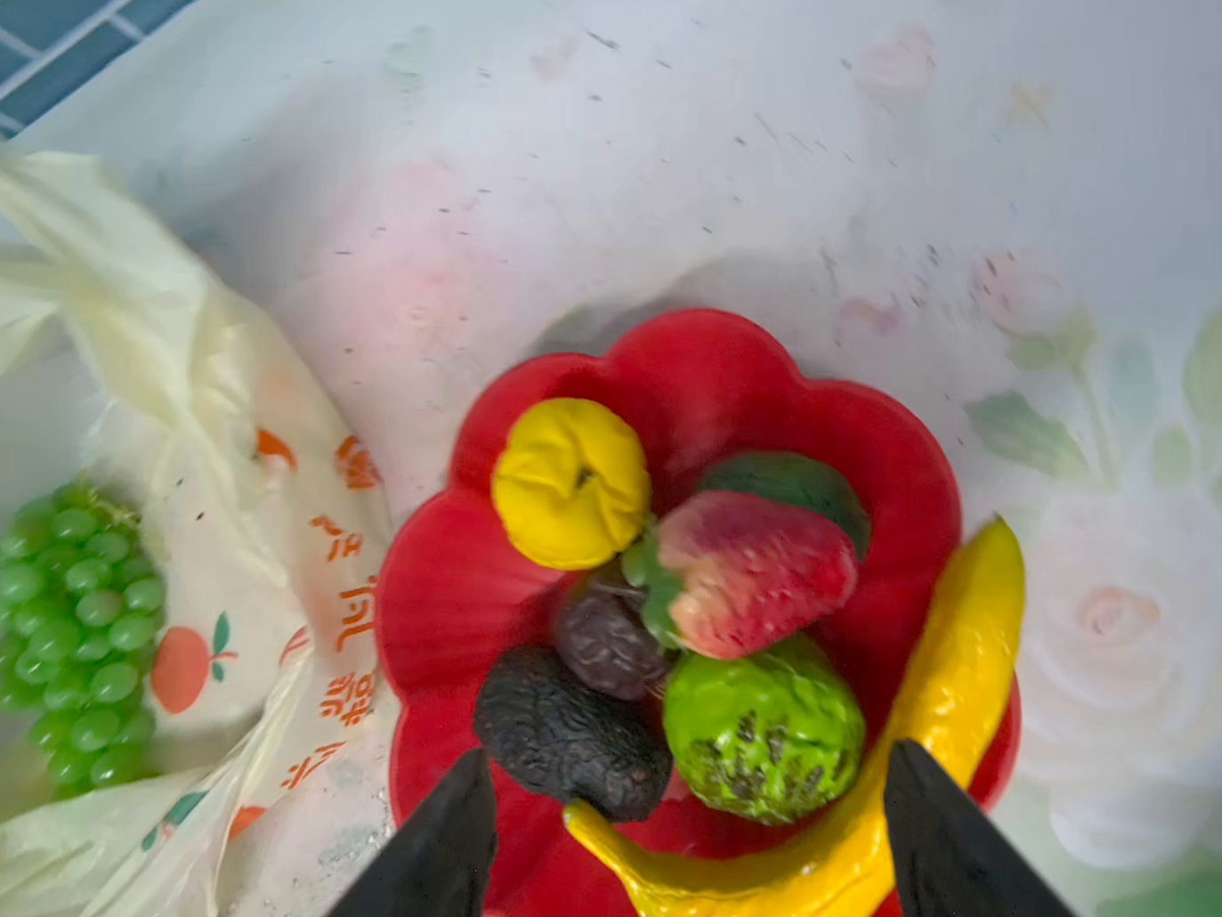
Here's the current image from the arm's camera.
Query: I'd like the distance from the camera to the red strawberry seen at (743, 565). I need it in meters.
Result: about 0.186 m
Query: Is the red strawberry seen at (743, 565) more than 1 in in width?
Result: yes
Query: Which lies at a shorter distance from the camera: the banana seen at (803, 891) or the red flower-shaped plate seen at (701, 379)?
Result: the banana
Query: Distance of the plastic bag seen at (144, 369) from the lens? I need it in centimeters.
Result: about 27.1 cm
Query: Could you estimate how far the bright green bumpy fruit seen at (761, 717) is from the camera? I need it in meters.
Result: about 0.200 m
